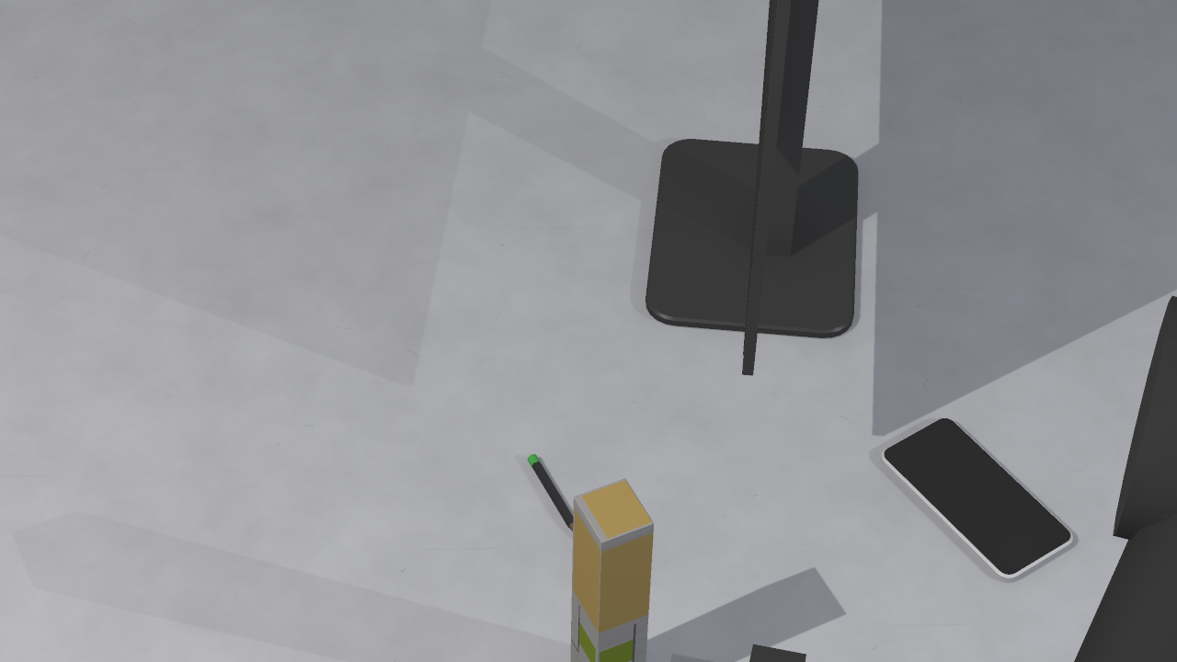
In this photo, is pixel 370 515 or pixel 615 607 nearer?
pixel 615 607

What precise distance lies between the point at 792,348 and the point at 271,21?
0.609 meters

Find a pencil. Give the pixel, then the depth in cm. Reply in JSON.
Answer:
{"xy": [551, 490], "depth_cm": 177.8}

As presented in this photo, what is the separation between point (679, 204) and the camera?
1991mm

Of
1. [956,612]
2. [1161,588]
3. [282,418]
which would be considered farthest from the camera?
[282,418]

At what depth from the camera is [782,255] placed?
6.398 feet

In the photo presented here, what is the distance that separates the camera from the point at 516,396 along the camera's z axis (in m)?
1.852

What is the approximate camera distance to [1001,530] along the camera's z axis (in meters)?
1.758

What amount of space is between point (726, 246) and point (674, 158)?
0.115 m

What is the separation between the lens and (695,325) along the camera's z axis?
190.2 centimetres

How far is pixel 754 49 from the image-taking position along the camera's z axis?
2148 millimetres

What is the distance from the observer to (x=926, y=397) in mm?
1859

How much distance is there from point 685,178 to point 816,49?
0.737 feet

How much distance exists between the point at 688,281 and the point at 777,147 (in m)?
0.141

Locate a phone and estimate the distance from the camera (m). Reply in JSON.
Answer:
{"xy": [977, 499], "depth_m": 1.778}

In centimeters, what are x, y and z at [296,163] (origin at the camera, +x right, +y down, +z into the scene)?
(-25.2, -14.5, 203.3)

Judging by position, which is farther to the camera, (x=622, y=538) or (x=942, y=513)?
(x=942, y=513)

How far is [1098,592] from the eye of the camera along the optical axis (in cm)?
173.0

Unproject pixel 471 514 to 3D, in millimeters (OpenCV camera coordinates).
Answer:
(-88, 138, 1770)
